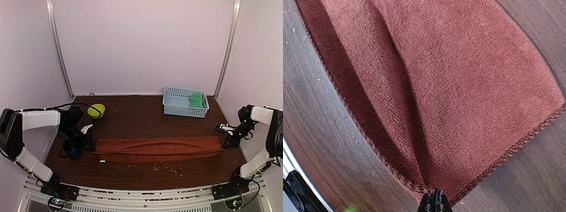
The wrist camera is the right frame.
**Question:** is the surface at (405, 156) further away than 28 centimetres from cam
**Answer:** No

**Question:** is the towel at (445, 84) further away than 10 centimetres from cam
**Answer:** Yes

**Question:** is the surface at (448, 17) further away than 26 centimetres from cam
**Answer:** No

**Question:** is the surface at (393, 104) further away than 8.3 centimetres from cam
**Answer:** Yes

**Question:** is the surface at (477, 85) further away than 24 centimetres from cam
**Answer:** No

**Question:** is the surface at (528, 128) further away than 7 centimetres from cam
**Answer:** Yes

